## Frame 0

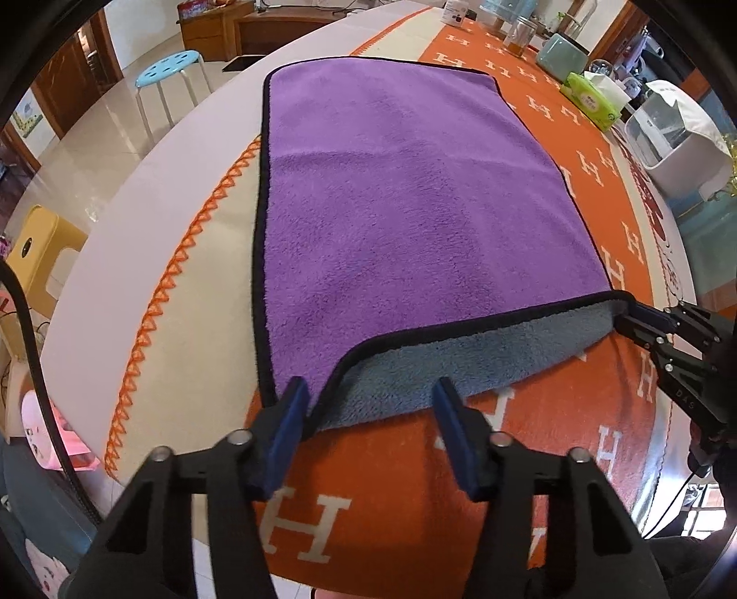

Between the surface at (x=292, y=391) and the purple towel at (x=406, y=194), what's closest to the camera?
the surface at (x=292, y=391)
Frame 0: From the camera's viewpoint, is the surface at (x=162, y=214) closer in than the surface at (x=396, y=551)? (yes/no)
No
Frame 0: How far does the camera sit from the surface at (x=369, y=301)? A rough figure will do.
I'd say 15 centimeters.
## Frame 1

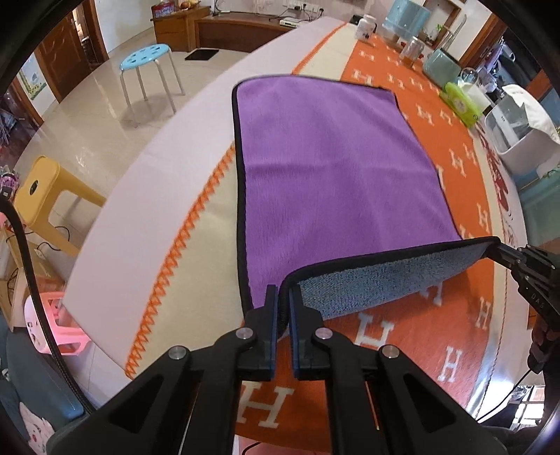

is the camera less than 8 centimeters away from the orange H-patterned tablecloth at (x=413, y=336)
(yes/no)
No
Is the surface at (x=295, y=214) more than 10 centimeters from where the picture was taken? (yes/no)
Yes
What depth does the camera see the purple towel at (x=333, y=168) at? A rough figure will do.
The camera is 22 centimeters from the purple towel at (x=333, y=168).
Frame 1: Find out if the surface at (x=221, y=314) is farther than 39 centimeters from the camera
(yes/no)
No
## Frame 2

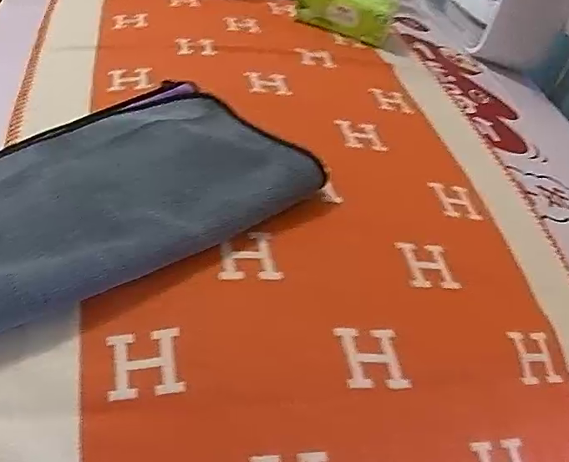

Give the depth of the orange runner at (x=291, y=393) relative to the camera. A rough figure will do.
Roughly 31 centimeters.
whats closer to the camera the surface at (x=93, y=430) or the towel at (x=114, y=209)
That would be the surface at (x=93, y=430).
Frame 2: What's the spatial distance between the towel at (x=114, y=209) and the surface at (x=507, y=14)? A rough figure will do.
About 71 centimeters, straight-line.
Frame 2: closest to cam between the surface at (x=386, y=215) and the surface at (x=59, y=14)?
The surface at (x=386, y=215) is nearer.
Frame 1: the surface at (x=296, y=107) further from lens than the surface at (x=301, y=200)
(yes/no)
Yes
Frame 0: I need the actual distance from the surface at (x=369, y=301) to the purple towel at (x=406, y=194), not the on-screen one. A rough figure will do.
Roughly 8 centimeters.
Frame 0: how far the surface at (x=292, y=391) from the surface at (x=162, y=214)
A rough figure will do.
About 15 centimeters.
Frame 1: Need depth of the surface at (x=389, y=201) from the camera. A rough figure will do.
I'd estimate 22 centimeters.
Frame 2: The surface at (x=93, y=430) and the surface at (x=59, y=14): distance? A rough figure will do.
Looks like 62 centimeters.
